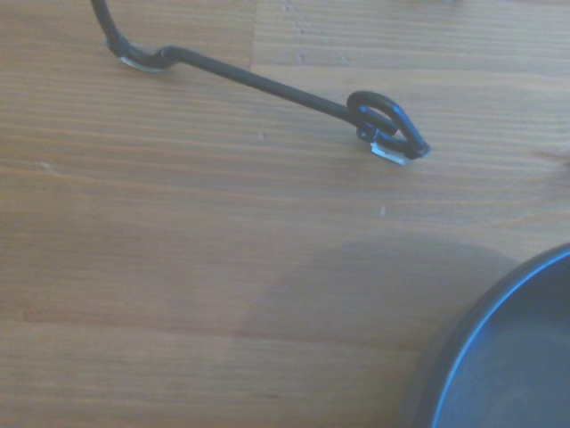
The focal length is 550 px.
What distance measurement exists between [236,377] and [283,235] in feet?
0.17

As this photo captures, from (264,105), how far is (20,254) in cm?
10.6

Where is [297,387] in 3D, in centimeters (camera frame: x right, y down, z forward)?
(0.5, 6.0, 19.3)

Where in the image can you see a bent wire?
[267,85]

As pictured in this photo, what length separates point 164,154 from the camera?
0.690 feet

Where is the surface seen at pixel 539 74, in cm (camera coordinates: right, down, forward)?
(10.1, -5.7, 21.9)

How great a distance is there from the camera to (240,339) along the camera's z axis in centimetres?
19.6

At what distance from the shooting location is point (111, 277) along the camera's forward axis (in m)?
0.20

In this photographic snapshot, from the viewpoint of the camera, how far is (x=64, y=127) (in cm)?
21.2

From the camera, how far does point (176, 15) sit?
0.22 metres

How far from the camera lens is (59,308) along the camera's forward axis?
0.20m

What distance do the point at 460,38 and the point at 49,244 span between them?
178mm

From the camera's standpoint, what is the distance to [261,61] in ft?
0.72

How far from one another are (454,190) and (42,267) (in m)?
0.15

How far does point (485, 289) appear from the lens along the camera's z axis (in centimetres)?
20.1
